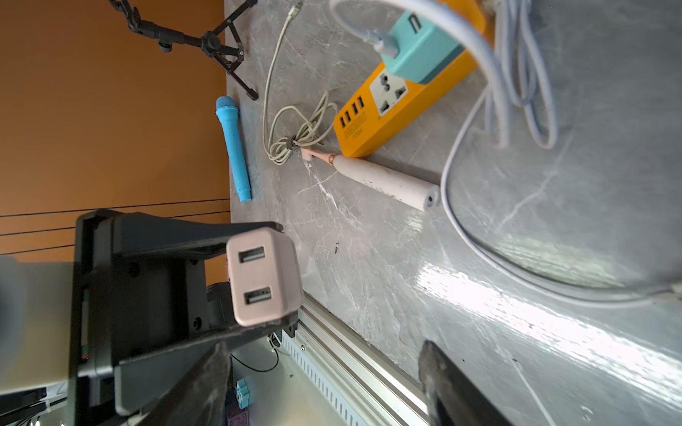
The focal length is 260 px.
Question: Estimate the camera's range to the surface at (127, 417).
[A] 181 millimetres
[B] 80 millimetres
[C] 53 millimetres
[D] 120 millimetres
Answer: [D]

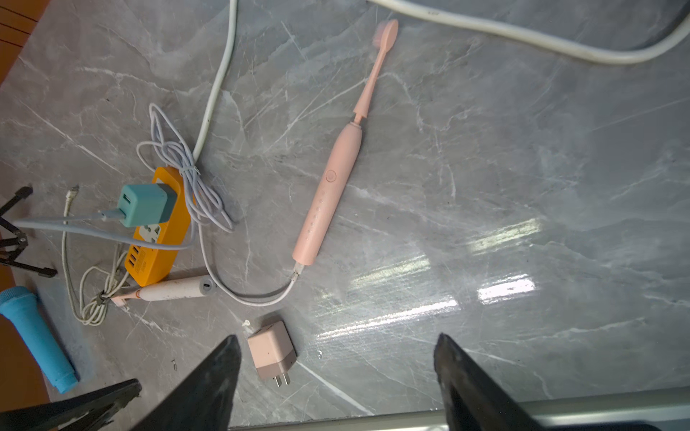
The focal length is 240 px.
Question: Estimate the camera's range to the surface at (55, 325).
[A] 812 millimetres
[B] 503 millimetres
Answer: [B]

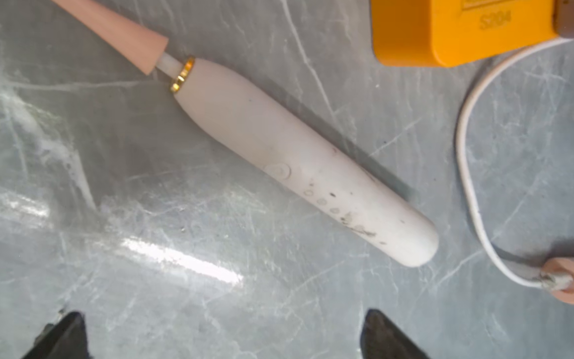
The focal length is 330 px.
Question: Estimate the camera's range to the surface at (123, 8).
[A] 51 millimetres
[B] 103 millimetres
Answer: [B]

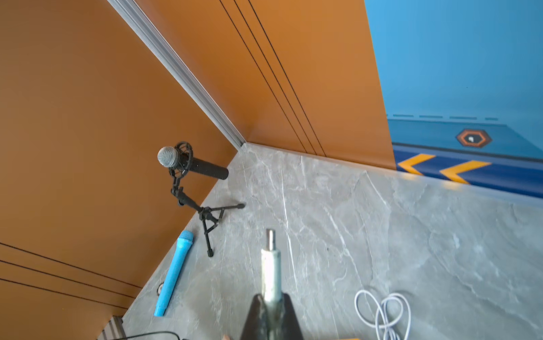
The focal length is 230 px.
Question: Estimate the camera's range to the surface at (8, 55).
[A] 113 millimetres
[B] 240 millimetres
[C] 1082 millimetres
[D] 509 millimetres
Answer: [D]

